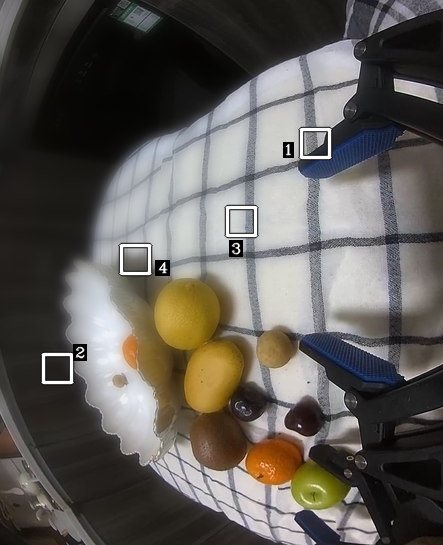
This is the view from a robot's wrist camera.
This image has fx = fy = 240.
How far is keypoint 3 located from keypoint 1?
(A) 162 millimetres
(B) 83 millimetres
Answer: B
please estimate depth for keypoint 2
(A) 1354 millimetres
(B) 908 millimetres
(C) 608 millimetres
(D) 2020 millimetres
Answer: C
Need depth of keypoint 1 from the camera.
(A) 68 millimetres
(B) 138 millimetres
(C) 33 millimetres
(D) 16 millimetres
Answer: B
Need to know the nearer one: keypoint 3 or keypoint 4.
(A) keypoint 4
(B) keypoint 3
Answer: B
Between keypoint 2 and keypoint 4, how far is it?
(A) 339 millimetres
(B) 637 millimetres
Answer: B
